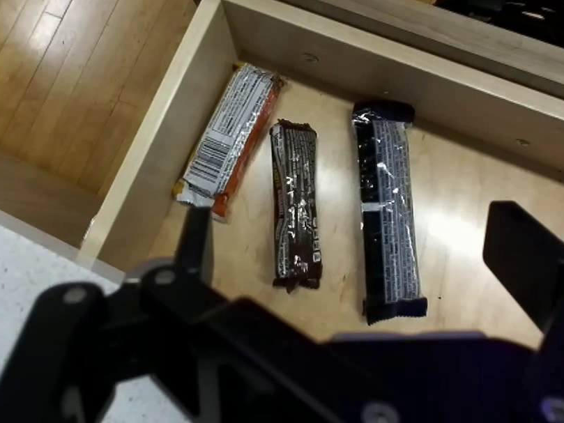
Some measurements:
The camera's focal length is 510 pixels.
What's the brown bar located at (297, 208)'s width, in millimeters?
That'd be about 33mm.
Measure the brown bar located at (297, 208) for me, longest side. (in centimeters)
About 12cm.
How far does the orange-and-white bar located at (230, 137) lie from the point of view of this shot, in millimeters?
Maybe 387mm.
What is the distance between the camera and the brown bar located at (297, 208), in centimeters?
Maybe 37cm.
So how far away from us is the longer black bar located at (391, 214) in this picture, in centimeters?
I'd estimate 37cm.
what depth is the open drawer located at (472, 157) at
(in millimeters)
Roughly 386mm.
